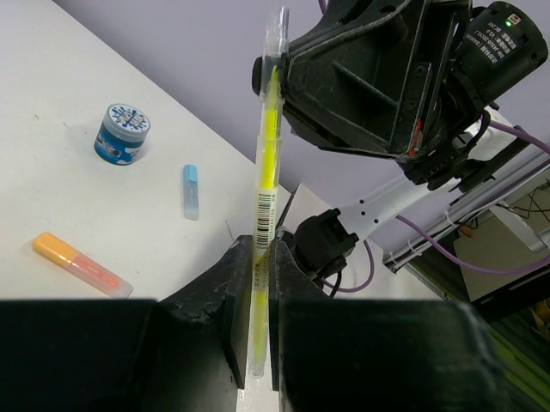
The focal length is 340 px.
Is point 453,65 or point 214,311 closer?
point 214,311

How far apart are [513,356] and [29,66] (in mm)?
3747

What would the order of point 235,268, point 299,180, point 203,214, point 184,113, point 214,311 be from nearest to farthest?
point 214,311, point 235,268, point 203,214, point 184,113, point 299,180

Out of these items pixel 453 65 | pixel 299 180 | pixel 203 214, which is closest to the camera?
pixel 453 65

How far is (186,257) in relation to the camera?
1.613 feet

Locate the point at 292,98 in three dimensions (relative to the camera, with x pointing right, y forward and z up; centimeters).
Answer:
(0.7, 12.9, 4.2)

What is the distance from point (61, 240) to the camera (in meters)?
0.382

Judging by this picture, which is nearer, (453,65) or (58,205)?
(453,65)

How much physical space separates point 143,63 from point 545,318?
4.328 metres

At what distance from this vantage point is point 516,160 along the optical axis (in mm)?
646

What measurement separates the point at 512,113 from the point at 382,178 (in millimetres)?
264

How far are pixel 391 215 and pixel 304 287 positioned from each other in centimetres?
43.9

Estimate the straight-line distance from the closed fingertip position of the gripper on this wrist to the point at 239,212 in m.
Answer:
0.481

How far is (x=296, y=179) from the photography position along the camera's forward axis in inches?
31.97

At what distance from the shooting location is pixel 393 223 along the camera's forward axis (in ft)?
2.658

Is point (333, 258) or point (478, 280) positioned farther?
point (478, 280)

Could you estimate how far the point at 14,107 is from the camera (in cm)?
47.5

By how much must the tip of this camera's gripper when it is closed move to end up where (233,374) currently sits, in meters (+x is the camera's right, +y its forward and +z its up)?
(-0.003, -0.073, -0.021)

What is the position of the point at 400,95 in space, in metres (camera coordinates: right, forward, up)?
(0.064, 0.172, 0.058)

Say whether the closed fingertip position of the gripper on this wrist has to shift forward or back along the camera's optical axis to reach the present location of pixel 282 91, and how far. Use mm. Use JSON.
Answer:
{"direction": "back", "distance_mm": 24}

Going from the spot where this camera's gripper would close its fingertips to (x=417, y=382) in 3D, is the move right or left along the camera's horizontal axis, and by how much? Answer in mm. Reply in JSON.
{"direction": "right", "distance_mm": 19}

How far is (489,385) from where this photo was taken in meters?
0.030

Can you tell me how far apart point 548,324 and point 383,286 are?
3800 millimetres

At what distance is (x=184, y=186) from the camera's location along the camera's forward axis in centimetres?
57.9

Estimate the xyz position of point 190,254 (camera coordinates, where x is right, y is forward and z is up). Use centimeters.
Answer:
(-12.5, 49.9, -6.7)

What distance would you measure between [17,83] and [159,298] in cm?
39.8

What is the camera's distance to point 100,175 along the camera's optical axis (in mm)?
491
